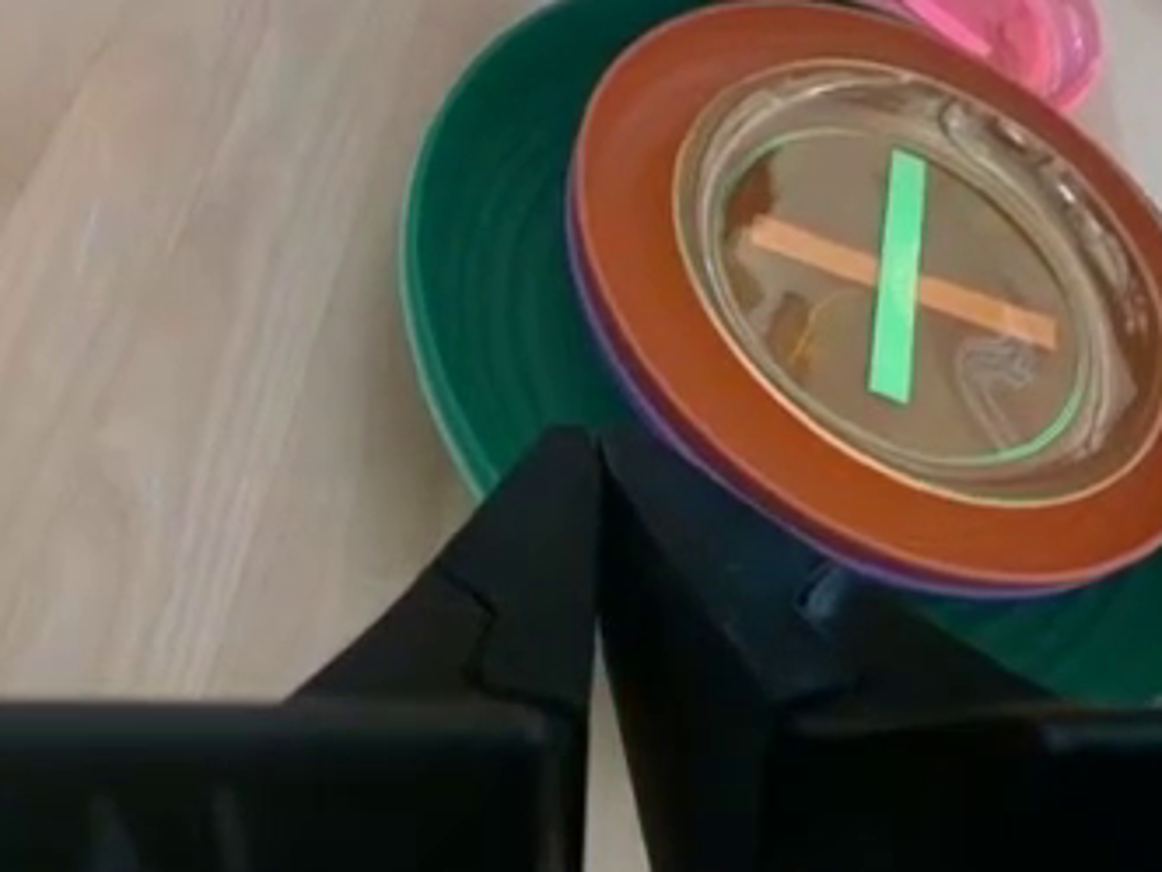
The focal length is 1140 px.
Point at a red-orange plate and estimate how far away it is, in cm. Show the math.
Pixel: (1020, 481)
Endpoints: (642, 41), (1149, 549)
Apparent span = √((1149 − 642)² + (549 − 41)²) = 718 px
Real span ≈ 19.4 cm
Distance from the camera = focal length × real span / apparent span = 1140 × 19.4 / 718 = 30.8 cm
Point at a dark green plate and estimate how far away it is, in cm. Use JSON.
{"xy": [1114, 646], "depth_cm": 27.3}
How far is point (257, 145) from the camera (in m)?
0.35
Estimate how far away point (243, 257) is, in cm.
33.1
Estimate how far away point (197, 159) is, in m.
0.34
